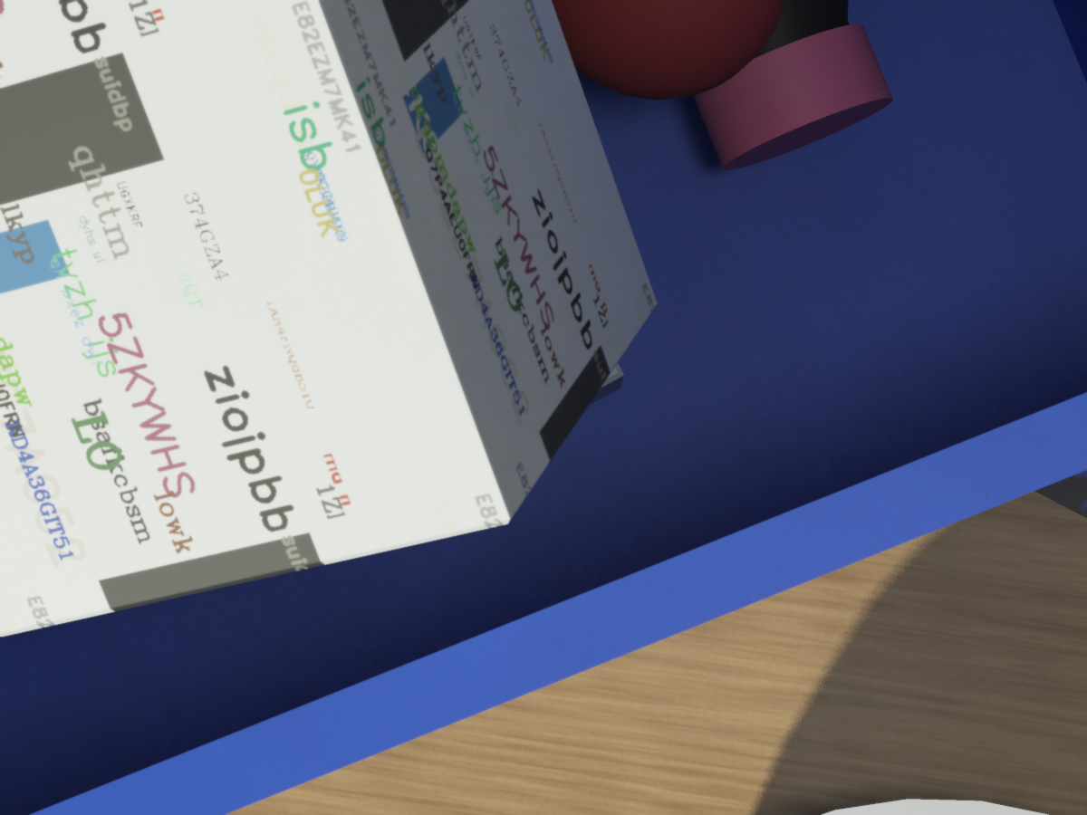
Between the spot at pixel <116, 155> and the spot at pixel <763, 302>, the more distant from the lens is the spot at pixel <763, 302>.
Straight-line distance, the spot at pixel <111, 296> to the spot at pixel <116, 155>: 18 millimeters.
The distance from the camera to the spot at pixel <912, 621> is 588 millimeters.
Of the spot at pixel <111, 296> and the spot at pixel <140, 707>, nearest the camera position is the spot at pixel <111, 296>.
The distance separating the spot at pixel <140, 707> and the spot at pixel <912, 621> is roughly 132 millimeters.
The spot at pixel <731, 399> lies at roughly 587 millimeters from the camera.
